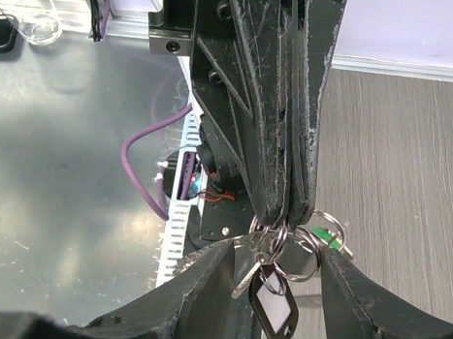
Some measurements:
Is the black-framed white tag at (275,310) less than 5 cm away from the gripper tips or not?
Yes.
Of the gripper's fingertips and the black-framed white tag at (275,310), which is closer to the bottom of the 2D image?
The black-framed white tag at (275,310).
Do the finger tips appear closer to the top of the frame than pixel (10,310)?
Yes.
